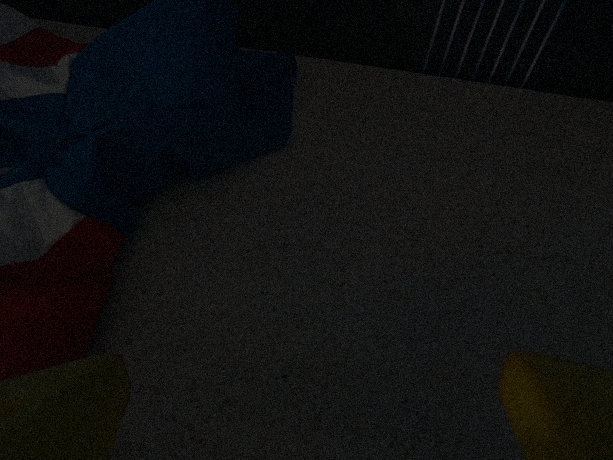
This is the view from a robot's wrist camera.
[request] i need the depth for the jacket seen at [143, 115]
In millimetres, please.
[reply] 221 mm
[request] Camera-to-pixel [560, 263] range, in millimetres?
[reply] 231 mm
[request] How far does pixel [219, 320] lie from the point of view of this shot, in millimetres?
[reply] 186 mm
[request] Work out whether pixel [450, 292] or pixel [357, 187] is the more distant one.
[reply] pixel [357, 187]
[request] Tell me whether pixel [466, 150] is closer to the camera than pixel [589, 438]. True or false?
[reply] false
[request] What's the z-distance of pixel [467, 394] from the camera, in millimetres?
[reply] 170 mm
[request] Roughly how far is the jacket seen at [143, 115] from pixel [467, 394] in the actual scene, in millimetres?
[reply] 228 mm
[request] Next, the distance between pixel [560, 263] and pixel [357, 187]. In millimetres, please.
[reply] 137 mm
